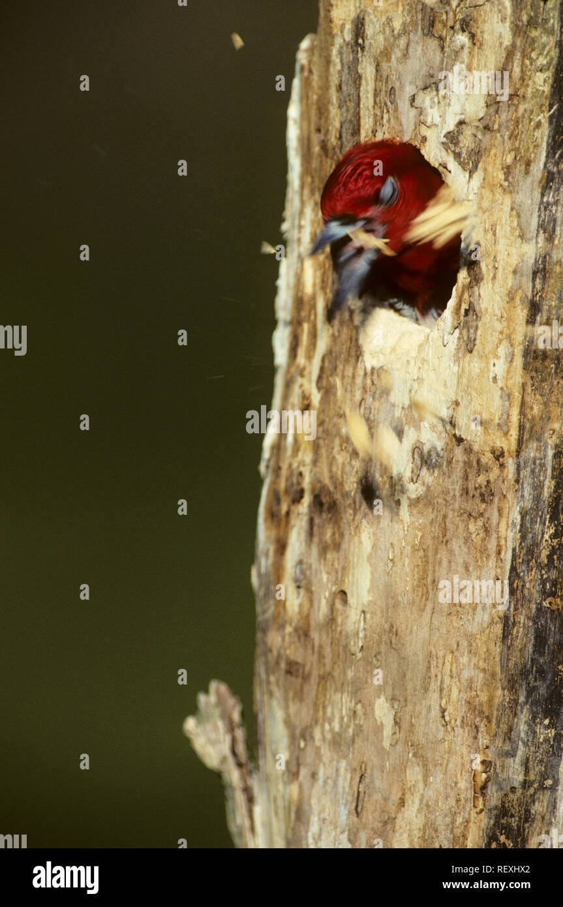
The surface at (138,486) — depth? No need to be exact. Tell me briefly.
Somewhere near 28 cm.

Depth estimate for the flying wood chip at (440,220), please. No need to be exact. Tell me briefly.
Maybe 22 cm.

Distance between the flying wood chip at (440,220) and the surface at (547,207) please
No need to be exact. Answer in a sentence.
The distance is about 3 cm.

